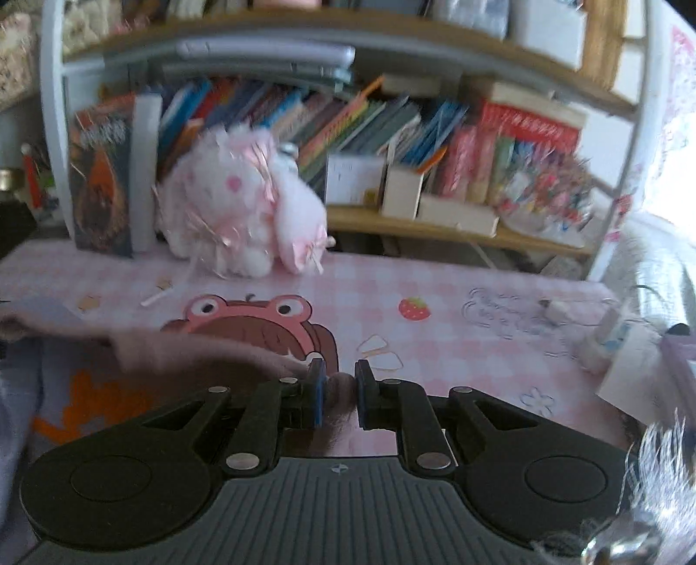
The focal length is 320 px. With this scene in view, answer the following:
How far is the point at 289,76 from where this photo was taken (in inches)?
13.59

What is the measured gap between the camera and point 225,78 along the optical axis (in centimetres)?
38.5

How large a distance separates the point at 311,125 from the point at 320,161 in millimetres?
56

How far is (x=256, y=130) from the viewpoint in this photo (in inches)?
13.49

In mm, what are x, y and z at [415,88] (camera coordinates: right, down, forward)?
(125, -318, 431)

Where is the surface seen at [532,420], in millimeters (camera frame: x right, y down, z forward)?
(48, 32, 64)

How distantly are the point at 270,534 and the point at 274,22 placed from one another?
443 mm

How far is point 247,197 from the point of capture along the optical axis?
0.329m

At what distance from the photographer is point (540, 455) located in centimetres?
5.0

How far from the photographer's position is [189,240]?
374 millimetres

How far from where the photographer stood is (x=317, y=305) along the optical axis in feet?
1.174

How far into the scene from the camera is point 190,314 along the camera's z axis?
0.328 meters

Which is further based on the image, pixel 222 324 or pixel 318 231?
pixel 318 231

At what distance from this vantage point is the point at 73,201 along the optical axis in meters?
0.383

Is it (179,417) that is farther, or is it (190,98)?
(190,98)

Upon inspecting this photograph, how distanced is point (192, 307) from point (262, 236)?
0.113 m

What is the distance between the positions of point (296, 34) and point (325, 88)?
0.302ft

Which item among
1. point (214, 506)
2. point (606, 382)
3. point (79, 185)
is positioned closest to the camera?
point (214, 506)

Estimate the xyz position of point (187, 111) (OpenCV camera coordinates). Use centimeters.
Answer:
(-22.8, -27.3, 40.7)

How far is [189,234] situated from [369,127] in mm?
289

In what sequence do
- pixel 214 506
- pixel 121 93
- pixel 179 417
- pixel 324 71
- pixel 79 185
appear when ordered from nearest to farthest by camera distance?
pixel 214 506 → pixel 179 417 → pixel 324 71 → pixel 79 185 → pixel 121 93

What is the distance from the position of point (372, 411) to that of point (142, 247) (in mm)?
431

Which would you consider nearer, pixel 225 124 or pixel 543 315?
pixel 543 315
